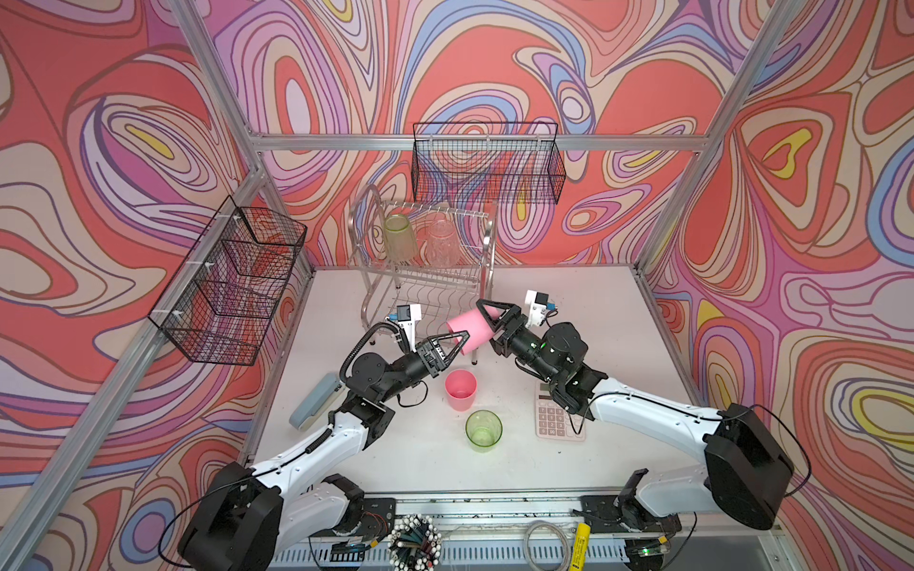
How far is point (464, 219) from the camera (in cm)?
114.6
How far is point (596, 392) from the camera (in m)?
0.587
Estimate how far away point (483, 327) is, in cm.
69.1
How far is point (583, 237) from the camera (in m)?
1.202
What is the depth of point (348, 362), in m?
0.541
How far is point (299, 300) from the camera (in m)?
1.199
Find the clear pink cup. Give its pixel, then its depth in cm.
(442, 239), 81.2 cm
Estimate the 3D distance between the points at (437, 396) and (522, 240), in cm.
60.9
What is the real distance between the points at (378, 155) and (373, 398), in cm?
69.6
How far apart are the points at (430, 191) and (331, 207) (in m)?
0.314
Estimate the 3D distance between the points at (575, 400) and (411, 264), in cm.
82.7
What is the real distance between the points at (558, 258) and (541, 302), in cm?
61.2
